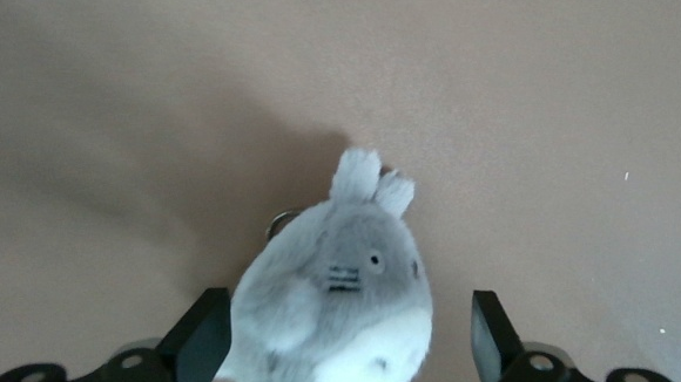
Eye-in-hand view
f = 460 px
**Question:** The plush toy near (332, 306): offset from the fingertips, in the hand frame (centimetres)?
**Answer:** left by 0.5 centimeters / up by 0.9 centimeters / back by 1.0 centimeters

